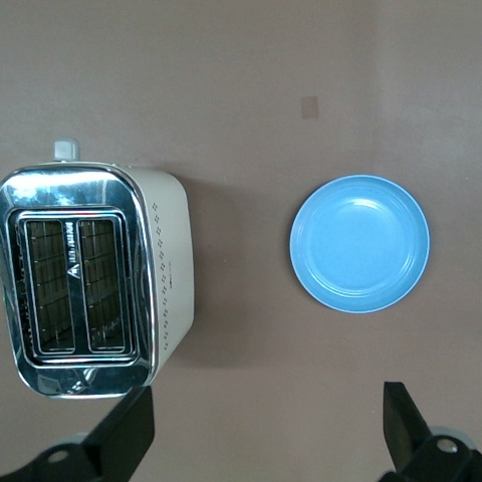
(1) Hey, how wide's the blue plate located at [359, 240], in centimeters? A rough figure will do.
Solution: 20
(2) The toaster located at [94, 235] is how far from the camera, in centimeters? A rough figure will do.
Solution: 40
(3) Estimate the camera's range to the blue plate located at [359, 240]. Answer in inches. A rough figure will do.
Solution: 22
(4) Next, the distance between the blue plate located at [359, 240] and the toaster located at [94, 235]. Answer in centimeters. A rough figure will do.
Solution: 34
